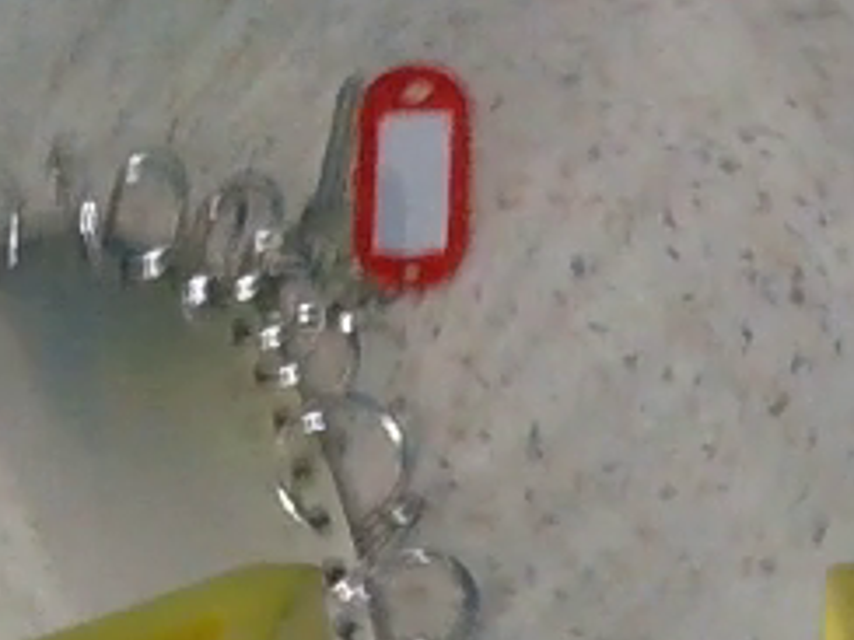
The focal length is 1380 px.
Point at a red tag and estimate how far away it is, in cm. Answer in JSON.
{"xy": [411, 176], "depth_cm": 26.7}
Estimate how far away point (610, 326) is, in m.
0.252
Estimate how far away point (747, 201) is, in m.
0.261
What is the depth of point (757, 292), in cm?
25.3
